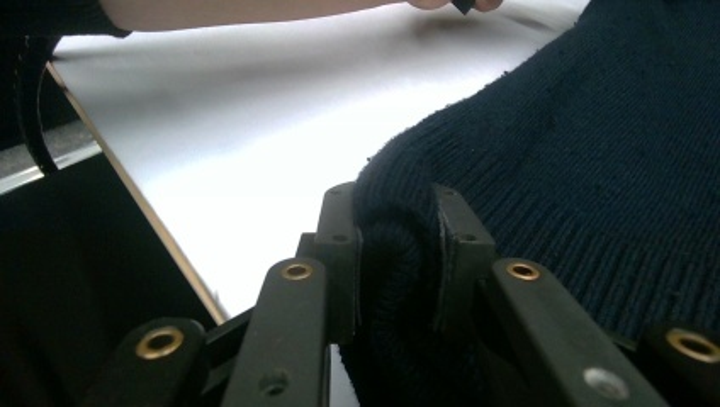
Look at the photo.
is the spot at (116, 231) further away than 100 millimetres from cam
True or false? -> True.
Please report the distance between the lens and the ribbed hem at (399, 255). Don't use digits. -> Ninety millimetres.
I need the depth offset of the spot at (73, 46) relative to the spot at (348, 268), please. Don't use digits. -> One hundred thirty-one millimetres.
From this vantage point, how far off is the spot at (218, 141)? Don't use digits. -> One hundred sixty-six millimetres.
Would you say the spot at (702, 248) sits under 240 millimetres away from the camera? True or false? -> True.
Say the depth of the spot at (223, 267). Don't use digits. -> One hundred twenty-nine millimetres.
How much distance separates the camera from the spot at (233, 238)? Don't use digits. -> One hundred thirty-six millimetres.
